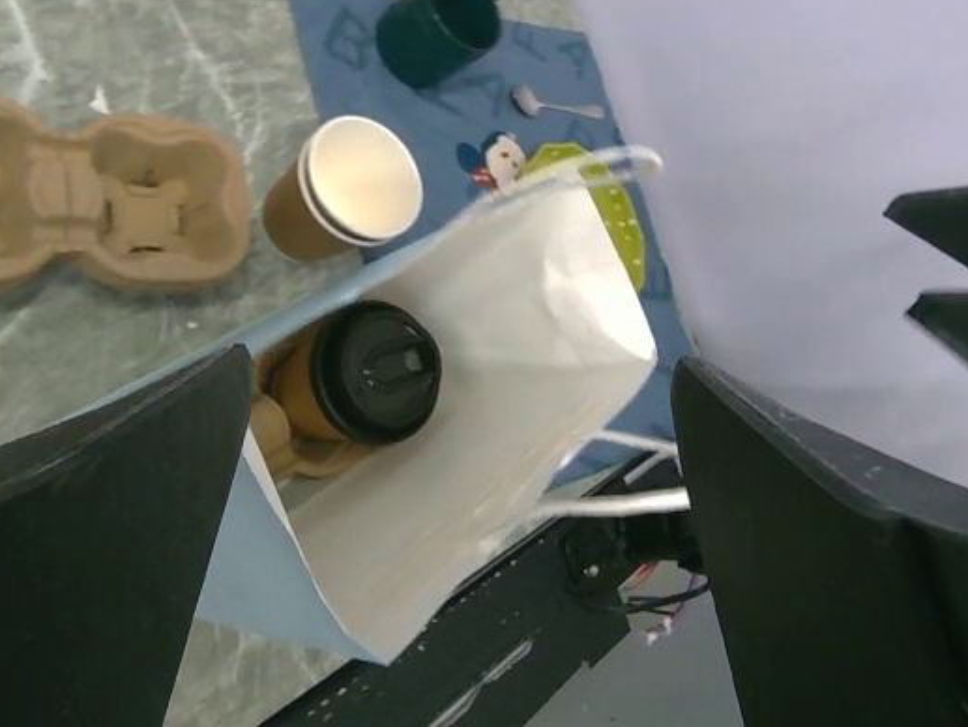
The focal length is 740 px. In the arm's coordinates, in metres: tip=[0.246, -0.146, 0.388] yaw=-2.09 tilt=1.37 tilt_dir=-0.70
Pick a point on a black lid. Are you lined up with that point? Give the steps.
Black lid: at (375, 362)
Going straight down, the gripper lands at: (39, 511)
Offset right in the image ≈ 0.133 m
Offset up in the image ≈ 0.089 m
Image right, in the arm's axes = (cos(yaw), sin(yaw)) = (cos(-2.09), sin(-2.09)) = (-0.496, -0.868)
Image up, in the arm's axes = (-sin(yaw), cos(yaw)) = (0.868, -0.496)
Move = offset right · image right + offset up · image up = 0.133 · (-0.496, -0.868) + 0.089 · (0.868, -0.496) = (0.011, -0.160) m
New position = tip + move = (0.246, -0.146) + (0.011, -0.160) = (0.257, -0.306) m
Length of the move = √(0.011² + (-0.160)²) = 0.160 m
Lined up (within 0.02 m)? 0.160 ≥ 0.02, so no
